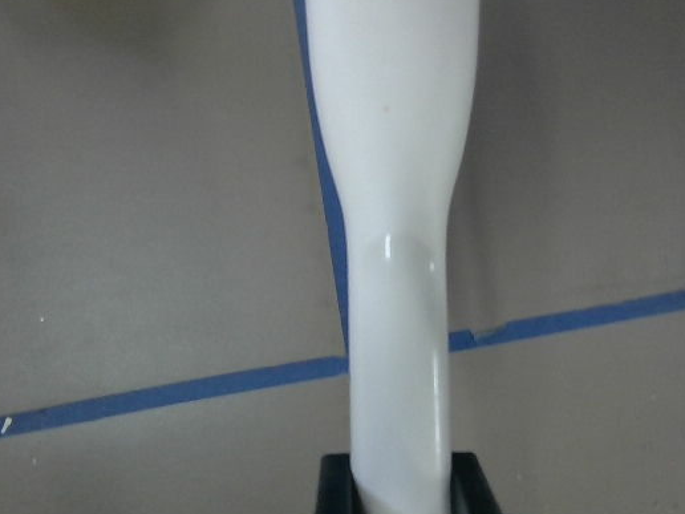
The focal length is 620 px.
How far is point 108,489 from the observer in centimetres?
28.2

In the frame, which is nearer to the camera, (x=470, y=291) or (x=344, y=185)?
(x=344, y=185)

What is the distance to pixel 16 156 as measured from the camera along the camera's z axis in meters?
0.253

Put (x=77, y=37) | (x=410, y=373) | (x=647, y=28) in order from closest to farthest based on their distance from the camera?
(x=410, y=373) < (x=77, y=37) < (x=647, y=28)

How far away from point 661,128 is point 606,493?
181 mm

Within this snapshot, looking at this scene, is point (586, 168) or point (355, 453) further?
point (586, 168)

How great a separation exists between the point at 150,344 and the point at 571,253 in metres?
0.195

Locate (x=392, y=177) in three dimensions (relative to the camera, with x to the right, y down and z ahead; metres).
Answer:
(0.011, -0.018, 0.140)

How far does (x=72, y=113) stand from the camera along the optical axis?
0.252 metres

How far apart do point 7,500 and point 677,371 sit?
0.322 m

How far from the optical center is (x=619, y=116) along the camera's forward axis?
27.4 cm

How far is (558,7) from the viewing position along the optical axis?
0.865 ft

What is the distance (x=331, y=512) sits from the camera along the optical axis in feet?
0.418

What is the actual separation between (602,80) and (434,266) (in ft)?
0.581

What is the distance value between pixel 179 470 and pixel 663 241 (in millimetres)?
249

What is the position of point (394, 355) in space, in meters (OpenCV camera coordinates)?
(0.012, 0.022, 0.138)

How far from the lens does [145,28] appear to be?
0.249 m

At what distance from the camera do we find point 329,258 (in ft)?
0.895

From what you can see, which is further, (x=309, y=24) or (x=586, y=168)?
(x=586, y=168)

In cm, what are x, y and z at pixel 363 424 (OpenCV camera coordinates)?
(0.5, 3.8, 14.0)

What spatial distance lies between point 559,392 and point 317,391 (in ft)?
0.384

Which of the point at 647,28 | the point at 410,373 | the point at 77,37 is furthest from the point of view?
the point at 647,28

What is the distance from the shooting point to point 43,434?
10.80 inches
